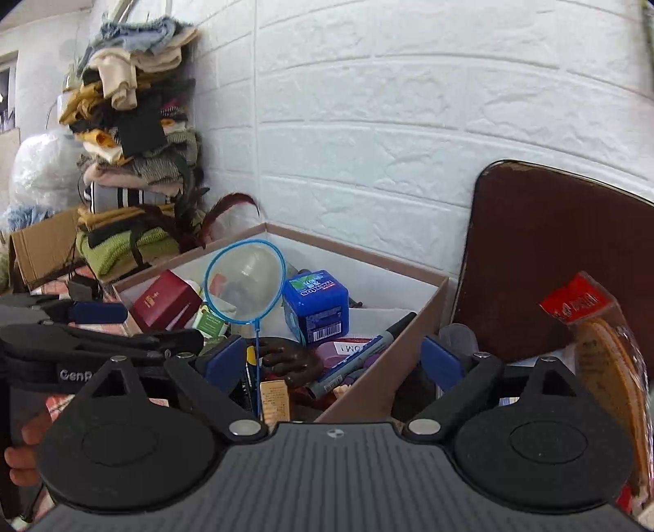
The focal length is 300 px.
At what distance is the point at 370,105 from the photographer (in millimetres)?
297

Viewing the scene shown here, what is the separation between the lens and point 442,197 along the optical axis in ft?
0.956

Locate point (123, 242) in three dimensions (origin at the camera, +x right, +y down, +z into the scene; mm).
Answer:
(-366, -38, 434)

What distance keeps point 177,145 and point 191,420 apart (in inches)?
21.50

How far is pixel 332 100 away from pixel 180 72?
390 mm

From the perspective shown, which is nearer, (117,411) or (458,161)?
(117,411)

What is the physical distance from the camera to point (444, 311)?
32.5 centimetres

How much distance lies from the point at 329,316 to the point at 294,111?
10.38 inches

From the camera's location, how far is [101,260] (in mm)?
412

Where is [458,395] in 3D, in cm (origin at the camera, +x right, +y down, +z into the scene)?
(3.1, 3.3, 6.8)

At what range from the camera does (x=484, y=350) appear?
0.299 m

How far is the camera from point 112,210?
1.469 feet

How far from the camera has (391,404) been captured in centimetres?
27.3

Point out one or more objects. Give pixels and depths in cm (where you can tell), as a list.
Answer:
- packaged snack (601, 356)
- brown board (548, 262): 22.7 cm
- brown wooden massager (292, 360): 25.7 cm
- marker (360, 352): 26.3 cm
- cardboard box (413, 327): 25.2 cm
- blue-rimmed net (245, 282)

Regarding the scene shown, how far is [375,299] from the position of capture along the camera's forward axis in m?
0.379

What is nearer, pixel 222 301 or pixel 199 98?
pixel 222 301

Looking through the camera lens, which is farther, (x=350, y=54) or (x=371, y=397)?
(x=350, y=54)

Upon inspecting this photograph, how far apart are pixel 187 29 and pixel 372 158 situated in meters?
0.454
